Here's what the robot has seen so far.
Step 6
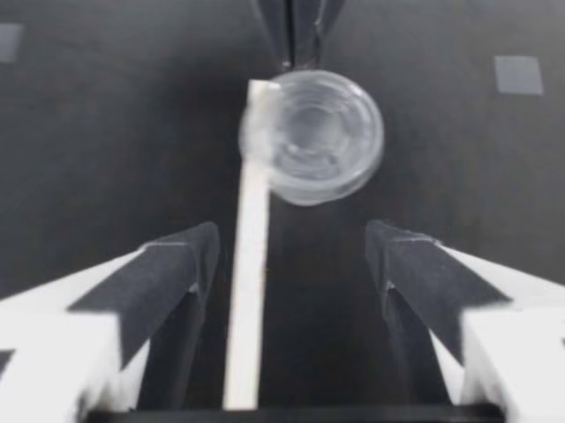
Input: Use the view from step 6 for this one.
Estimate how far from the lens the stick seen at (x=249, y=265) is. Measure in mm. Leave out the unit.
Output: 201
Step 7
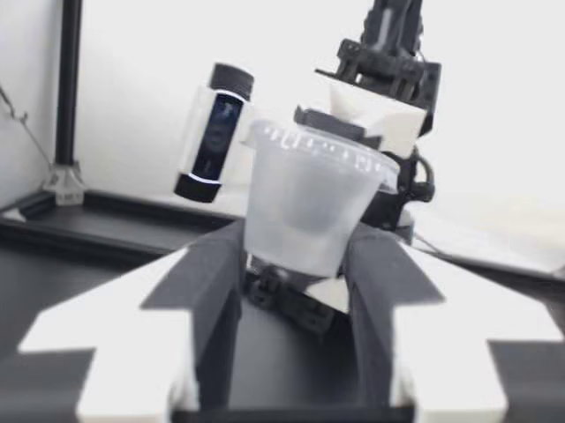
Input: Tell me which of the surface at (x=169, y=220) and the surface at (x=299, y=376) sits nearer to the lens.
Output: surface at (x=299, y=376)
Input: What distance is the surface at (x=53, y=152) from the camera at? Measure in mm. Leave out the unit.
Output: 791
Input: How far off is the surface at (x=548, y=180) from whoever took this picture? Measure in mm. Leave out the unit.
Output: 875
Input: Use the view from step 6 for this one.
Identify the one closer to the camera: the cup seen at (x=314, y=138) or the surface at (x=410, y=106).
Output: cup seen at (x=314, y=138)
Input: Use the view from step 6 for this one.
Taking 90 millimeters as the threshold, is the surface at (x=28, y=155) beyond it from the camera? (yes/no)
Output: Yes
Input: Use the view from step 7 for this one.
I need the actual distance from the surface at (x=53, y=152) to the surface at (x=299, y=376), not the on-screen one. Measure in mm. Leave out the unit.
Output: 518
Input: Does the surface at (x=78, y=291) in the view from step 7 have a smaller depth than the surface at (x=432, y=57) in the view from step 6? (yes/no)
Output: No
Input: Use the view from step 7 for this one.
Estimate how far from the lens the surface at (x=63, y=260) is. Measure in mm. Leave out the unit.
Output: 608
